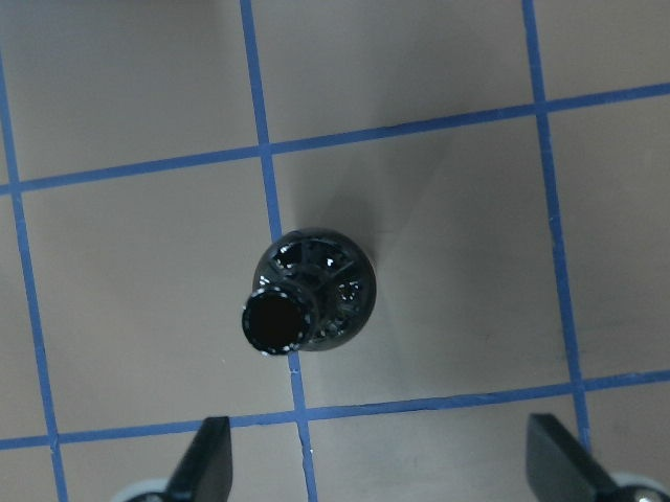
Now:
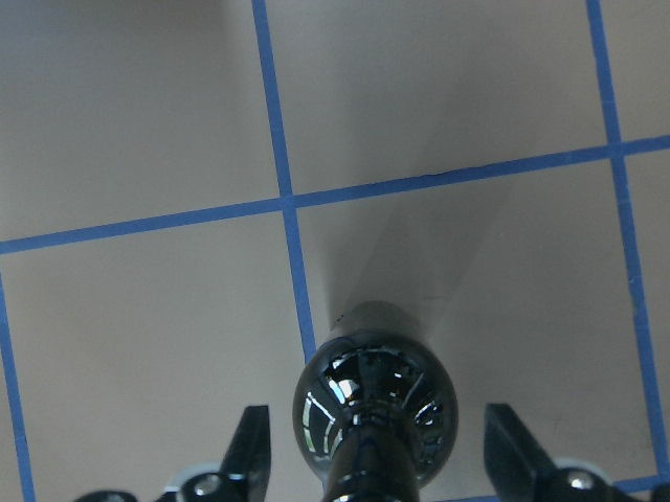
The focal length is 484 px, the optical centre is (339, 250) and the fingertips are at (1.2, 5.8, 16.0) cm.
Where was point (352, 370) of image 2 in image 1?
[296, 255]
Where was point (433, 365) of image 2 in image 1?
[363, 260]
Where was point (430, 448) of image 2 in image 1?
[349, 311]
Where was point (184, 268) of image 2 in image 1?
[178, 204]
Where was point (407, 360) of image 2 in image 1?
[342, 250]
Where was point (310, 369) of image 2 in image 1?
[266, 254]
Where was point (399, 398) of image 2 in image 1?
[329, 272]
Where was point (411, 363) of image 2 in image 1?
[345, 253]
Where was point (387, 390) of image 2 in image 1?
[321, 264]
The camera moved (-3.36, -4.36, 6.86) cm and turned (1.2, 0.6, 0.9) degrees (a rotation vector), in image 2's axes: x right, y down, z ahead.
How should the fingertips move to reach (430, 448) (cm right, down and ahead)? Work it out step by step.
Match in image 1: (349, 311)
Lens distortion: small
With the camera's turn undone = (349, 311) rotated by (-1.2, -0.6, -0.9) degrees = (345, 321)
Disparity in y = 321 - 448 = -127 px
Pixels from centre = 321 - 250 = 71 px
Depth = (focal length * move down - pixels from centre * move ahead) / disparity = (484 * (-4.36) - 71 * 6.86) / (-127) = (-2110.24 - 487.06) / (-127) = -2597.3 / (-127) = 20.5 cm
Right of the camera = (x - centre x) * depth / focal length = (430 - 339) * 20.5 / 484 = 3.9 cm
Down from the camera = (y - centre y) * depth / focal length = (448 - 250) * 20.5 / 484 = 8.4 cm
Offset = (right, down, depth) - fingertips = (3.9, 8.4, 20.5) - (1.2, 5.8, 16.0) = (2.7, 2.6, 4.5) cm
Would closing now pinch that exact spot? no
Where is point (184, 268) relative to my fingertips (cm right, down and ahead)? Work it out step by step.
Match in image 1: (178, 204)
Lens distortion: small
With the camera's turn undone = (178, 204) rotated by (-1.2, -0.6, -0.9) degrees = (172, 217)
Disparity in y = 217 - 268 = -51 px
Pixels from centre = 217 - 250 = -33 px
Depth = (focal length * move down - pixels from centre * move ahead) / disparity = (484 * (-4.36) - (-33) * 6.86) / (-51) = (-2110.24 - (-226.38)) / (-51) = -1883.86 / (-51) = 36.9 cm
Right of the camera = (x - centre x) * depth / focal length = (184 - 339) * 36.9 / 484 = -11.8 cm
Down from the camera = (y - centre y) * depth / focal length = (268 - 250) * 36.9 / 484 = 1.4 cm
Offset = (right, down, depth) - fingertips = (-11.8, 1.4, 36.9) - (1.2, 5.8, 16.0) = (-13.0, -4.4, 20.9) cm
Would closing now pinch that exact spot? no
